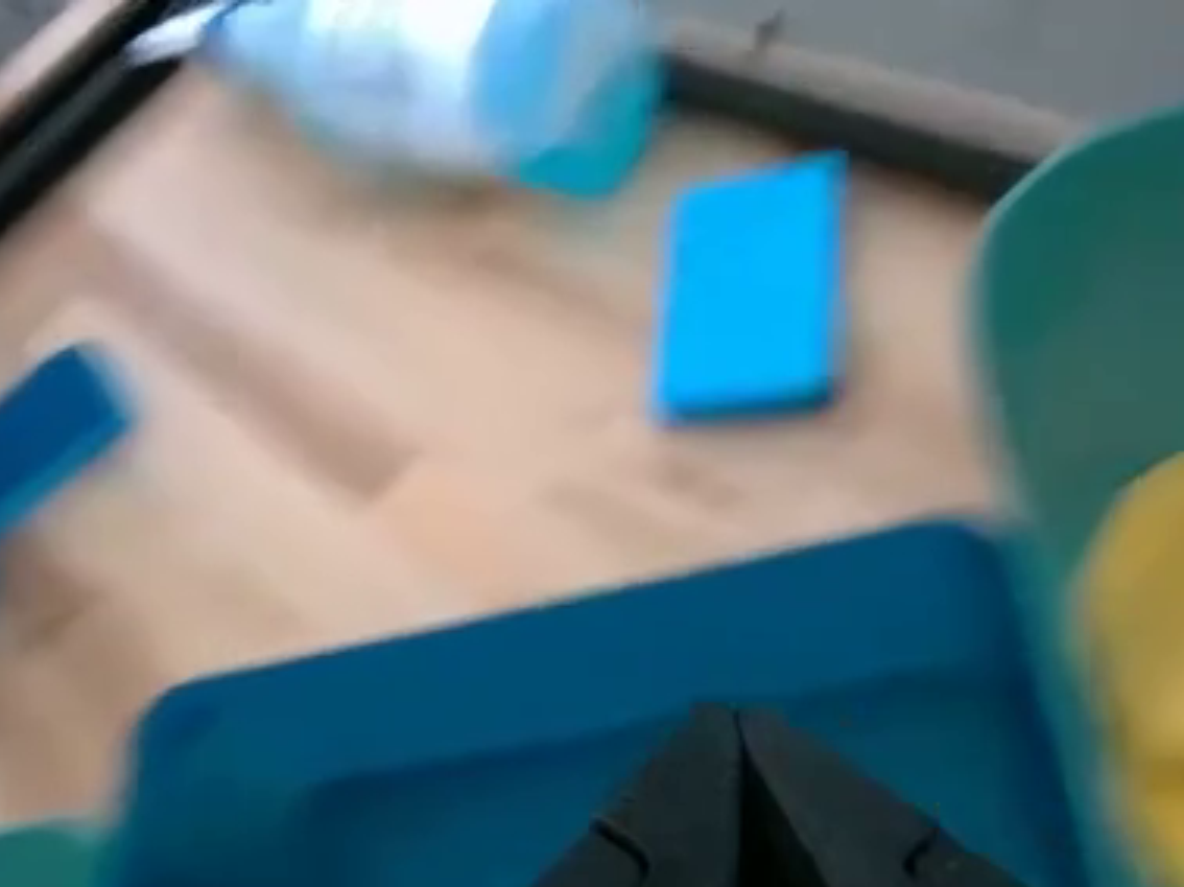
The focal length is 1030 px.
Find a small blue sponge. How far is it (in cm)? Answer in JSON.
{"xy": [753, 318], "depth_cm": 36.4}
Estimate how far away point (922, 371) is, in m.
0.35
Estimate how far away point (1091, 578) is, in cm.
29.2
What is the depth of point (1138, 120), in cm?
22.2
